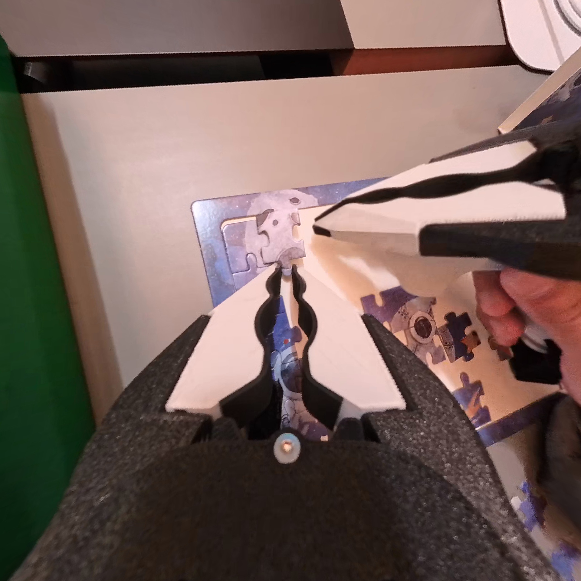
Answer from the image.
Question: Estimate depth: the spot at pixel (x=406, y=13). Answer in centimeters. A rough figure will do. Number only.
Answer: 20

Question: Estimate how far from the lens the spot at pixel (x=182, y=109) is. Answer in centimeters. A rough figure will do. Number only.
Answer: 15

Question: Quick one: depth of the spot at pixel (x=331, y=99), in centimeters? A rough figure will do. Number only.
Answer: 18

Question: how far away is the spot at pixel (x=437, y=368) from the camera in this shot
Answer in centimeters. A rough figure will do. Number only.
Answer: 18

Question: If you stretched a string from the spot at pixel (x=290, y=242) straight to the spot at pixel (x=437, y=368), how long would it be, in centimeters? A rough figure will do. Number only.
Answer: 14

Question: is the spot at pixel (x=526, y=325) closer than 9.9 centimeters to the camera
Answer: No.

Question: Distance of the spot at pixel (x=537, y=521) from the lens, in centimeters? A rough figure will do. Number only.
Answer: 19

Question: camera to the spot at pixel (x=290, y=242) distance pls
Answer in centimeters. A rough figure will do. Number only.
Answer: 16

